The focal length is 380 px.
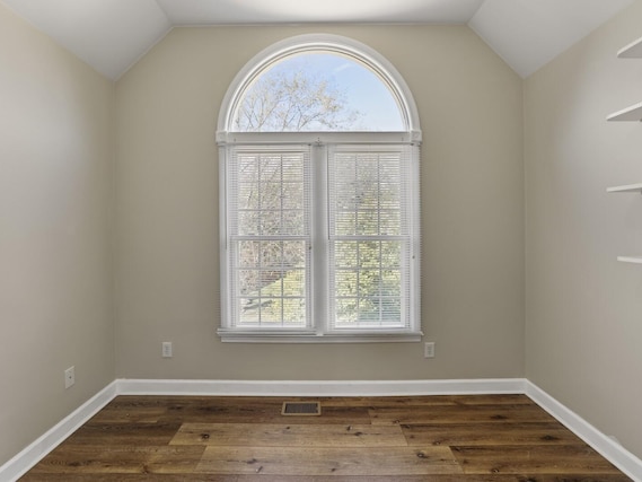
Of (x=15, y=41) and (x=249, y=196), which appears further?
(x=249, y=196)

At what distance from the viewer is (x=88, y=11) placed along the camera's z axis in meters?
2.25

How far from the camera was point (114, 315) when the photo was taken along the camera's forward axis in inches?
114

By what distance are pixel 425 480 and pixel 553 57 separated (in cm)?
270

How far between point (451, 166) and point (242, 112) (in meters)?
1.65

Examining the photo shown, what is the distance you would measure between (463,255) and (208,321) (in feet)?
6.56

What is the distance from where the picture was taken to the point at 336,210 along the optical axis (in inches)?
115

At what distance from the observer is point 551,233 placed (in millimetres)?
2605

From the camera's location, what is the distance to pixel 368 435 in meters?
2.35

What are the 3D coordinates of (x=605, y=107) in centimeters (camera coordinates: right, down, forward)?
(157, -74, 212)

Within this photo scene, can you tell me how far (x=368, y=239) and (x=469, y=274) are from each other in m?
0.81

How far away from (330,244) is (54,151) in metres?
1.87

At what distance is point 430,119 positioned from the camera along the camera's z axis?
9.48 ft

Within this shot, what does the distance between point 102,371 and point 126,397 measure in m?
0.28

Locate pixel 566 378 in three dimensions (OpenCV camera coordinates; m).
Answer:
(1.59, 0.89, 2.47)

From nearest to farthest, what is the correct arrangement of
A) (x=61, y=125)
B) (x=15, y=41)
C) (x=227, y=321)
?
(x=15, y=41) < (x=61, y=125) < (x=227, y=321)

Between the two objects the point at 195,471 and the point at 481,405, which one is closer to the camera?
the point at 195,471

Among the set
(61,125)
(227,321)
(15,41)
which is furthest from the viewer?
(227,321)

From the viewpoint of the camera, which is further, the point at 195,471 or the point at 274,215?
the point at 274,215

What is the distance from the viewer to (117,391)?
2.90 meters

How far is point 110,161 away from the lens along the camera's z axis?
2.85 metres

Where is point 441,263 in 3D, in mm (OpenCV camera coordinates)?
(916, 171, 2907)

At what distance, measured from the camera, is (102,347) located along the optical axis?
9.04 feet
